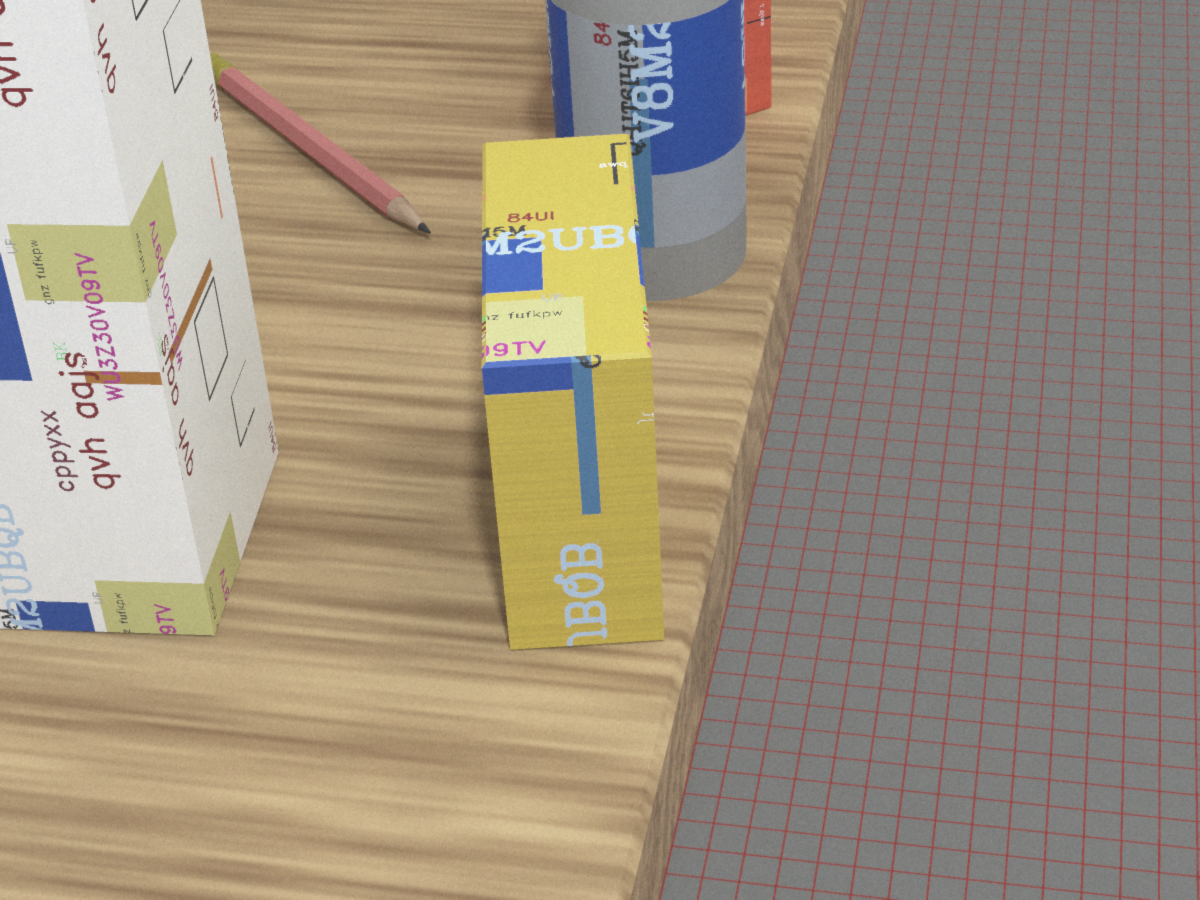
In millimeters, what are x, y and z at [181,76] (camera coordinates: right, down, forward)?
(-77, -69, 420)

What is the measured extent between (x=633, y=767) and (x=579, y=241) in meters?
0.100

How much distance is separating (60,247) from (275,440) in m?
0.106

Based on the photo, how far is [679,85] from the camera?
0.504 m

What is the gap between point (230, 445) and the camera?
45.9 cm

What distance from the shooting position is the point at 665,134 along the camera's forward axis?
1.676 ft

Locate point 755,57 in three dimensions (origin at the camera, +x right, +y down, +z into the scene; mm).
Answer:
(41, -103, 596)

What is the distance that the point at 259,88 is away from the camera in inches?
24.31

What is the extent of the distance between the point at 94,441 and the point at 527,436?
0.268ft

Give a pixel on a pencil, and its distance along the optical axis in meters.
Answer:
(315,144), 0.592 meters

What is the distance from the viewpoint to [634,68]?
50.1cm

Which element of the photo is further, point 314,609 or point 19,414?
point 314,609

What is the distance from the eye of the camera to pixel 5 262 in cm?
40.0

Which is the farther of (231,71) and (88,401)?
(231,71)

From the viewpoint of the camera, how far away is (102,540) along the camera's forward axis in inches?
17.24

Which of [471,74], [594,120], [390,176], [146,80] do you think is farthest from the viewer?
[471,74]

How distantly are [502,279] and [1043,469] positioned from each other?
3.904 ft

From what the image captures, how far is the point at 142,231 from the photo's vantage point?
40.0 centimetres
